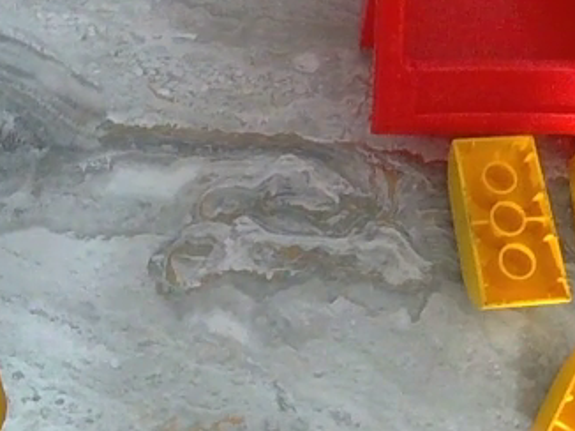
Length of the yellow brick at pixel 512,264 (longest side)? around 2.5 in
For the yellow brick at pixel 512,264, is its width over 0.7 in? yes
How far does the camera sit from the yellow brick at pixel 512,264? Approximately 9.8 in.
